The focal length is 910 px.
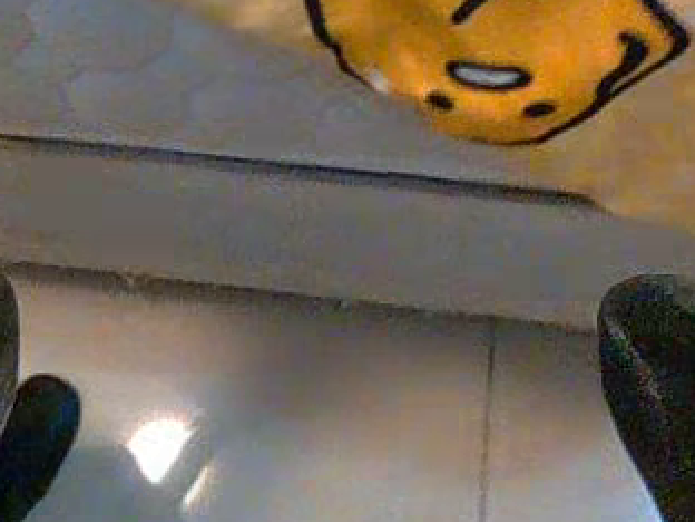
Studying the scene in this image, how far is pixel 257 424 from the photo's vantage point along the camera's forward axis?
71.4 centimetres

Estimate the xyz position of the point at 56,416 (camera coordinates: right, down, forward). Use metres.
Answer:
(-0.229, 0.122, 0.687)

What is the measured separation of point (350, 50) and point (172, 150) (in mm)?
172

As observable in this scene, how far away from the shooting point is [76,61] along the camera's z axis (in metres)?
0.40

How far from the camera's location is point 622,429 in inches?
4.16

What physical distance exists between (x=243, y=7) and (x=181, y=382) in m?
0.46

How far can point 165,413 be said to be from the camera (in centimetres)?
71.5

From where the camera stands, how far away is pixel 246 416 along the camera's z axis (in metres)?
0.71

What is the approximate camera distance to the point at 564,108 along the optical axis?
0.33 metres

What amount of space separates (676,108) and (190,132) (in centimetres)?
23.1

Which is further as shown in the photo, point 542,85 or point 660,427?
point 542,85

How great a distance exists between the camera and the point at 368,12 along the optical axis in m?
0.31

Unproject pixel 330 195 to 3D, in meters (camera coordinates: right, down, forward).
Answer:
(-0.011, -0.036, 0.493)

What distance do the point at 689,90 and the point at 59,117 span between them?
302mm

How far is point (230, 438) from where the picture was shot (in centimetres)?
71.0

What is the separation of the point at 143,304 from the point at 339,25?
18.58 inches

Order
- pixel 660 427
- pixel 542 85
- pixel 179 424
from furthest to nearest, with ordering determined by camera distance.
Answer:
pixel 179 424, pixel 542 85, pixel 660 427

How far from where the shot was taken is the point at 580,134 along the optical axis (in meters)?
0.35

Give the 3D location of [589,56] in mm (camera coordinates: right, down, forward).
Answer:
(80, -68, 308)

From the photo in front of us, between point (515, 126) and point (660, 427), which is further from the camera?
point (515, 126)

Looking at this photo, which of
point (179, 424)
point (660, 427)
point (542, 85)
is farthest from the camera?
point (179, 424)

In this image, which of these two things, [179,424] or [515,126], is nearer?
[515,126]

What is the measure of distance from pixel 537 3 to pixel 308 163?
192mm
